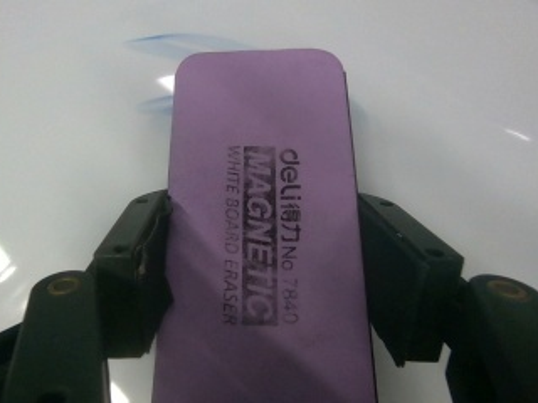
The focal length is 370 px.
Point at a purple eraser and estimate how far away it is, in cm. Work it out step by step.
Location: (264, 340)
Edge pixels: (170, 226), (357, 226)
Size in the image = 357 - 170 = 187 px
True size ~ 4.3 cm
Distance from the camera = focal length * true size / size in the image = 370 * 4.3 / 187 = 8.5 cm
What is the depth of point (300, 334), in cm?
7.7
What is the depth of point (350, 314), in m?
0.078
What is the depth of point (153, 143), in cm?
13.4
